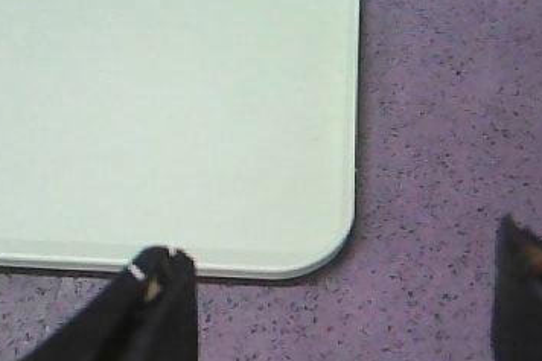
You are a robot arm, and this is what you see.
Centering the tool tip on the tray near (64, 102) calls for a sideways translation of 143 mm to the left.
In this image, the depth of the tray is roughly 398 mm.
